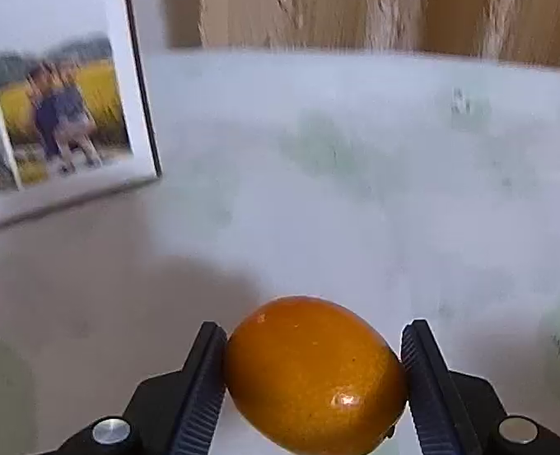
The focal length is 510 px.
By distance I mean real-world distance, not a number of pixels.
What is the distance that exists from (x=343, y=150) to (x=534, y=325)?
0.519 feet

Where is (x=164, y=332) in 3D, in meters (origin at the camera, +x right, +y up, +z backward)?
(-0.053, -0.048, -0.224)

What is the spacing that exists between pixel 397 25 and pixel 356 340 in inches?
18.94

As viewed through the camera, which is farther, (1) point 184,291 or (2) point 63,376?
(1) point 184,291

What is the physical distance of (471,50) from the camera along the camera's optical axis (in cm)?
55.4

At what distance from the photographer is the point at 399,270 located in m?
0.252

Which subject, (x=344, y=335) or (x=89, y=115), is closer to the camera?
(x=344, y=335)

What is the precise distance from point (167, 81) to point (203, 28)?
230 mm

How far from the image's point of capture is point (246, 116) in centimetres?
33.5

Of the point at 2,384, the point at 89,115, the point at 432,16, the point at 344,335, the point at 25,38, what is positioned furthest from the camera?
the point at 432,16

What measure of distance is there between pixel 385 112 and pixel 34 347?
267mm

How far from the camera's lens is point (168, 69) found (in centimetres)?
33.7

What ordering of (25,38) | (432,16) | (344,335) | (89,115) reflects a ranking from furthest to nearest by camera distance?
(432,16) > (89,115) > (25,38) > (344,335)

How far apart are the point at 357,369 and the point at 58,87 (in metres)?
0.220

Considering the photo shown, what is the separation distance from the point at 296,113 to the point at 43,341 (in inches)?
8.58

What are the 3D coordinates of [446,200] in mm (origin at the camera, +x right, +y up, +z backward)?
(98, 16, -288)

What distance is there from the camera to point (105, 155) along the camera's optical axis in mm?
273

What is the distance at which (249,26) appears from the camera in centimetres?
58.1

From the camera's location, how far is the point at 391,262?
10.08 inches

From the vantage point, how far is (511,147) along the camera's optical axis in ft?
1.068

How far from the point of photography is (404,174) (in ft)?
0.991

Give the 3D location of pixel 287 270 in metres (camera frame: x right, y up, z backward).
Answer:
(0.003, -0.021, -0.251)
